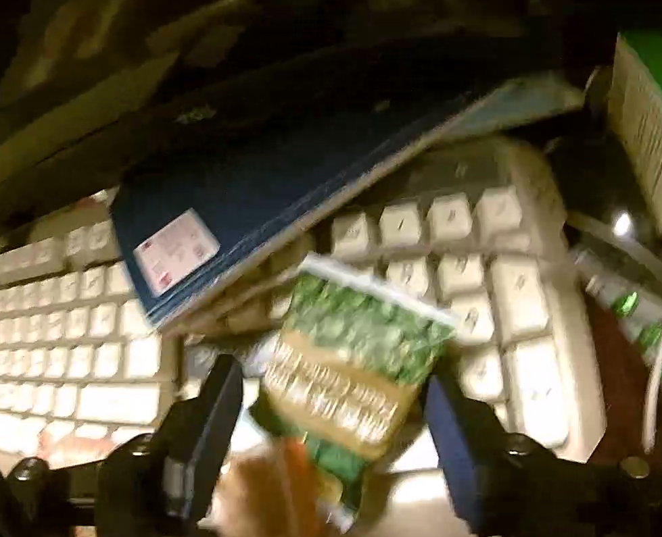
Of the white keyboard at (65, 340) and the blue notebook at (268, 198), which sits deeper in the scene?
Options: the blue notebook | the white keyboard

the white keyboard

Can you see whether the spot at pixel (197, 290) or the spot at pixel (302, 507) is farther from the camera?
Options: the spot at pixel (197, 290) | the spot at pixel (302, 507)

the spot at pixel (197, 290)

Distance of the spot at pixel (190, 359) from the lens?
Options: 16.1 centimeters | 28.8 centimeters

16.1 centimeters

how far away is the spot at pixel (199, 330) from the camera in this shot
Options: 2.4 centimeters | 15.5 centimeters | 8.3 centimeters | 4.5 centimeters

15.5 centimeters

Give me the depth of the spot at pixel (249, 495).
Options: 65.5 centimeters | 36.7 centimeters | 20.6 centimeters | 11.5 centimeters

11.5 centimeters

